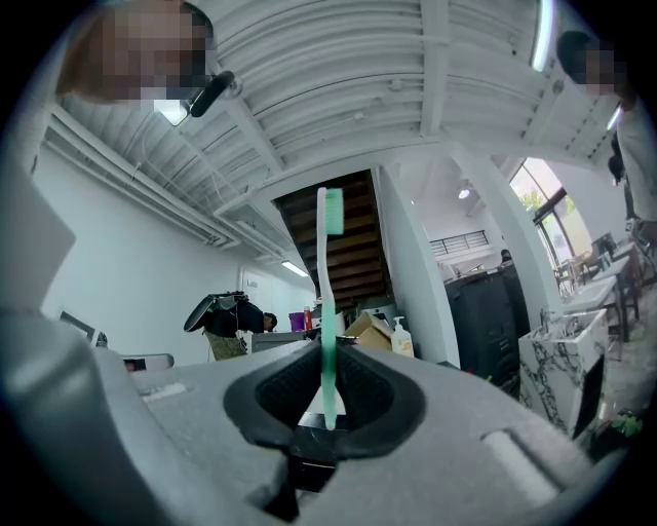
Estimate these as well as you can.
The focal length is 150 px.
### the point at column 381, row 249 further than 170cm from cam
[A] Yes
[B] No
[A]

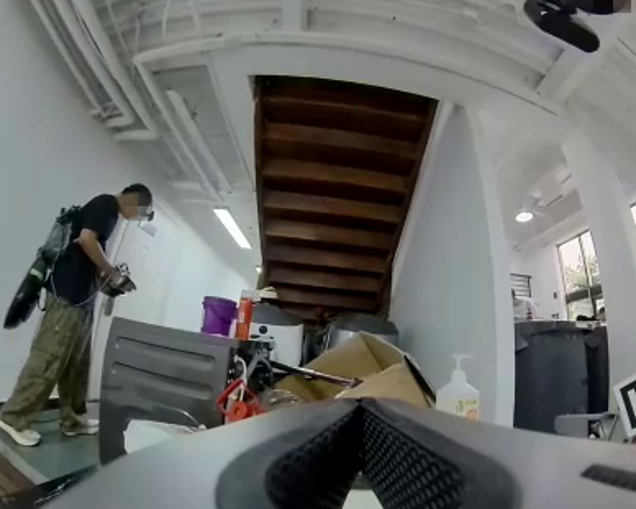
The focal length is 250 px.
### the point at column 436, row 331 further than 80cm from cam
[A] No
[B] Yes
[B]

